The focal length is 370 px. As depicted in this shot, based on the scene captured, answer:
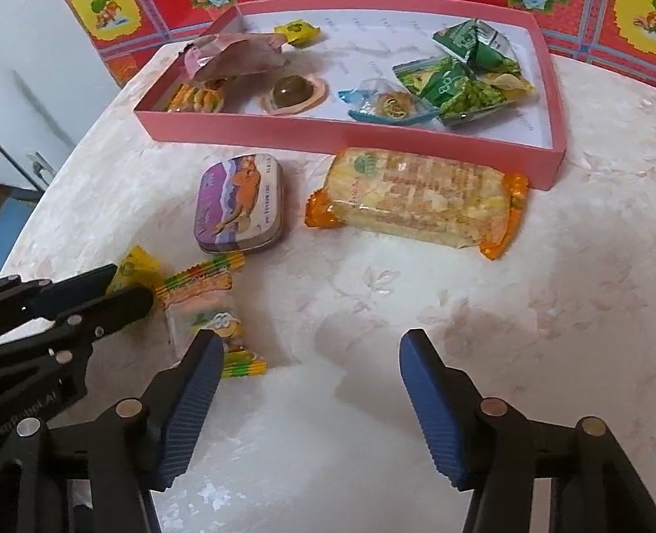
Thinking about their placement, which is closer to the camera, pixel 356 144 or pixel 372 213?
pixel 372 213

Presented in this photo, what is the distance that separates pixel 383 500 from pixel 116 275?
0.173 metres

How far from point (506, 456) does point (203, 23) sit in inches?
16.76

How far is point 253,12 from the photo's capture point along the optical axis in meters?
0.288

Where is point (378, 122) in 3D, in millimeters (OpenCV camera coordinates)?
(26, -73, 174)

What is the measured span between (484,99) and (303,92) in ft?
0.391

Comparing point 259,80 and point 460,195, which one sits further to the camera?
point 259,80

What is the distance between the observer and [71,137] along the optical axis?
24.43 inches

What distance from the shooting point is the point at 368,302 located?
16.6cm

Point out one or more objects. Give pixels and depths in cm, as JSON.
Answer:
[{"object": "purple tin", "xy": [241, 206], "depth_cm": 18.1}, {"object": "pink tray", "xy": [371, 138], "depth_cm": 17.8}, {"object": "pale floral table", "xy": [578, 289], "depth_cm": 14.8}]

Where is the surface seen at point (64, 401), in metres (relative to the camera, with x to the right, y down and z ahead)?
(-0.094, 0.051, 0.100)

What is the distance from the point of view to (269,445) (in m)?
0.144

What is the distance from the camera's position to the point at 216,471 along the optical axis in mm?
142

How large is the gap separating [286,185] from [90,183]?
0.171m

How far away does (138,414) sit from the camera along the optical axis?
7.0cm

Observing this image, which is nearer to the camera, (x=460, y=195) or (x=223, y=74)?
(x=460, y=195)

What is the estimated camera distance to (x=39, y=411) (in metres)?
0.089

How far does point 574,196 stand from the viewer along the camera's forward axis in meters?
0.170
